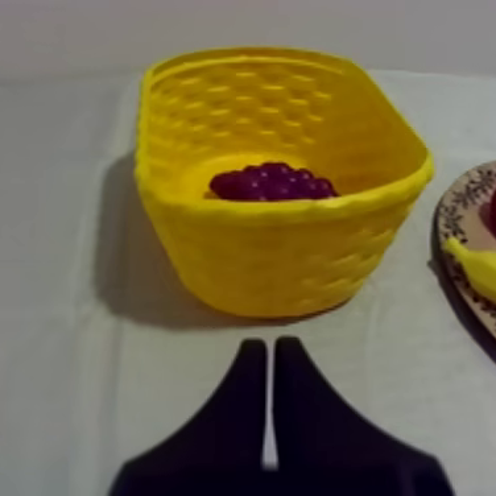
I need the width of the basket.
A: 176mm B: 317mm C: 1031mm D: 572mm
A
